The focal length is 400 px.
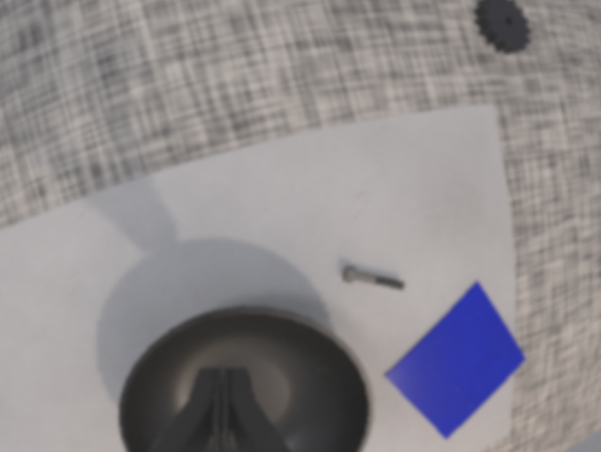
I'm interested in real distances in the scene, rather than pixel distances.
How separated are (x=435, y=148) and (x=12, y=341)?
0.987 ft

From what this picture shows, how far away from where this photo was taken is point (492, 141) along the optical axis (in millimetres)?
247

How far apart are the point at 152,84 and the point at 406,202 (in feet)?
0.540

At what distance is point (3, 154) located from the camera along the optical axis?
7.51 inches

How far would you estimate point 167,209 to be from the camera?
0.214 m

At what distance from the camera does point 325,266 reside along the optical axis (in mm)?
235

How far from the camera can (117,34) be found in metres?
0.198

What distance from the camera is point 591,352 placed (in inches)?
11.66

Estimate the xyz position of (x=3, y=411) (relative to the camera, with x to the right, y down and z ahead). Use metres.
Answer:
(-0.213, 0.127, 0.204)

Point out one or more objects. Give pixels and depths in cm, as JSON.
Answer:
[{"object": "gear", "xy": [503, 25], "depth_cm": 22.7}, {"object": "bolt", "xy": [367, 277], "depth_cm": 23.3}, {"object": "tile", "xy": [459, 363], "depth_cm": 26.1}, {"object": "bowl", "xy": [284, 385], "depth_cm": 23.5}]

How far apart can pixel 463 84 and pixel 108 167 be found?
0.227 meters

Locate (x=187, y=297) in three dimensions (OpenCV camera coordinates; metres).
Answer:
(-0.066, 0.041, 0.222)

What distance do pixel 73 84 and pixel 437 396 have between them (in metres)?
0.318

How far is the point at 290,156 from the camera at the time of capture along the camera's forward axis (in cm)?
22.4

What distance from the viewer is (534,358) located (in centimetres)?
28.0
